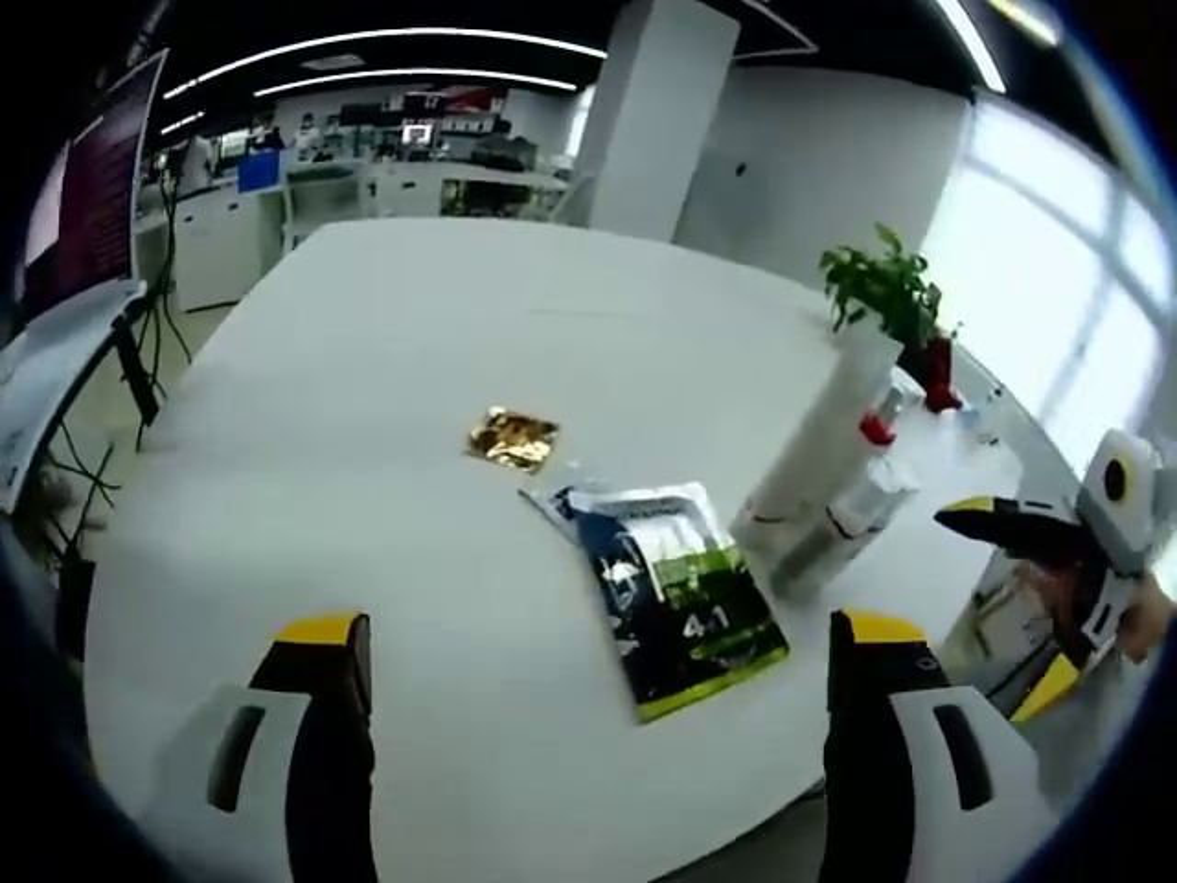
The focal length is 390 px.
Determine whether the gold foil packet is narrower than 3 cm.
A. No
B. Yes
A.
